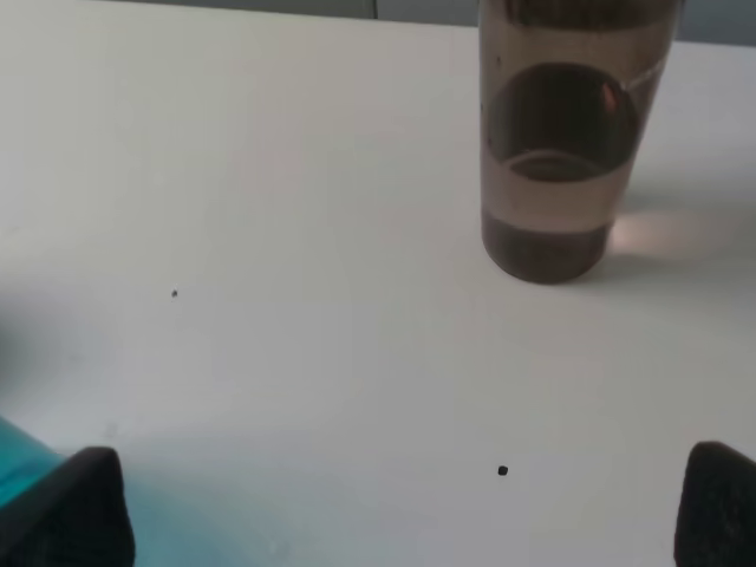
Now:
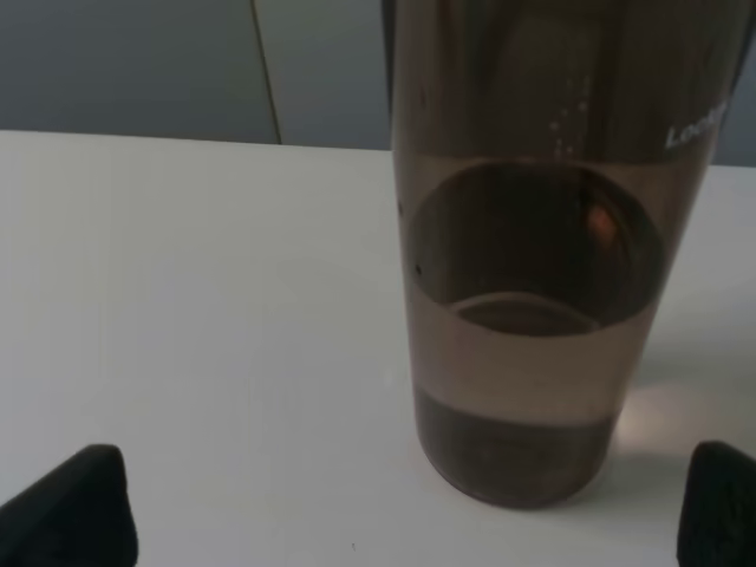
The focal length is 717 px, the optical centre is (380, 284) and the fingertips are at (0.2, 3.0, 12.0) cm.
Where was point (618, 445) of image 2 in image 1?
[614, 247]
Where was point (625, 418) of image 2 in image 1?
[620, 230]
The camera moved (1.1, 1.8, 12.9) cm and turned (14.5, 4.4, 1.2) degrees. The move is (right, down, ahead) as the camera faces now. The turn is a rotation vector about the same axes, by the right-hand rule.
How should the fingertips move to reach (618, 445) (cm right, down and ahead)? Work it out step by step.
In image 1: (614, 247)
Lens distortion: small
Corrected for the turn = (614, 247) rotated by (-14.5, -4.4, -1.2) degrees = (559, 425)
Parallax in x = 559 - 618 = -59 px
Pixels from centre = 559 - 380 = 179 px
Depth = (focal length * move right - pixels from centre * move ahead) / parallax = (717 * 1.1 - 179 * 12.9) / (-59) = (788.7 - 2309.1) / (-59) = -1520.4 / (-59) = 25.8 cm
Right of the camera = (x - centre x) * depth / focal length = (618 - 380) * 25.8 / 717 = 8.6 cm
Down from the camera = (y - centre y) * depth / focal length = (445 - 284) * 25.8 / 717 = 5.8 cm
Offset = (right, down, depth) - fingertips = (8.6, 5.8, 25.8) - (0.2, 3.0, 12.0) = (8.4, 2.8, 13.8) cm
If I closed now, would that point be between the fingertips? no
